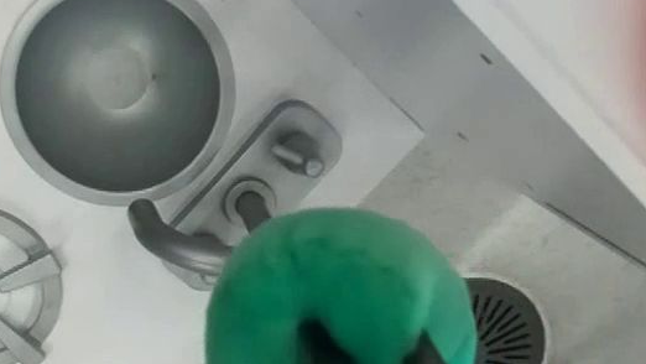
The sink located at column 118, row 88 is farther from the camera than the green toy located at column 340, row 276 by 486 mm.
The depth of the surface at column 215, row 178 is 659 mm.
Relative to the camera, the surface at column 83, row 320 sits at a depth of 673 mm.
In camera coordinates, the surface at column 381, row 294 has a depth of 164 mm.
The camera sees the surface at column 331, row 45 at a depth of 650 mm.
